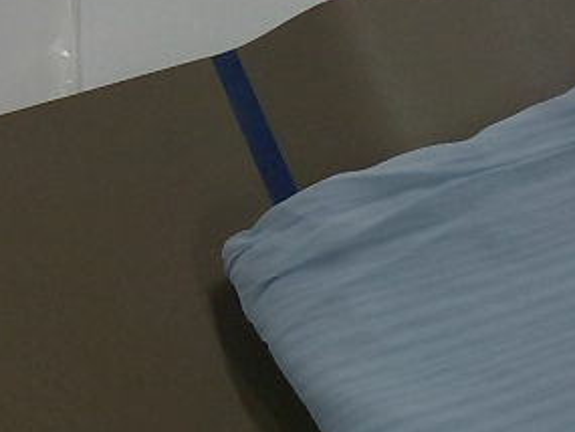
Compare the depth of pixel column 323, row 380 and pixel column 346, row 79; which is closer to the camera?
pixel column 323, row 380

What depth would a depth sensor at the camera report for pixel column 186, row 364? Round it. Don't use digits.
thirty centimetres

Tell me the distance between pixel column 559, row 317 and pixel column 323, row 380. Round it. Don't use digits.
eight centimetres

How far away does pixel column 21, row 342 sit from the point where this was shot? Round it. Don't use digits.
thirty-one centimetres

How far off is pixel column 557, row 301 from whoever took this picture? Round it. Don't use digits.
thirty-one centimetres

What's the depth of pixel column 559, row 317 in this frame? Round it. Don't use digits.
thirty centimetres

